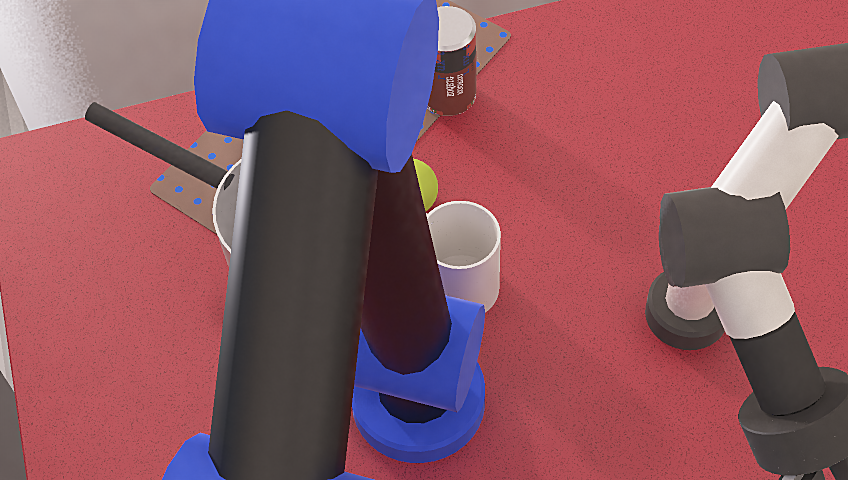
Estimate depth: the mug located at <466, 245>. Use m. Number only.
1.45

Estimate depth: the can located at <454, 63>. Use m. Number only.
1.49

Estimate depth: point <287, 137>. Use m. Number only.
0.74

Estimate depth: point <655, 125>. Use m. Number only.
1.56

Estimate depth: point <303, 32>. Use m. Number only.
0.73

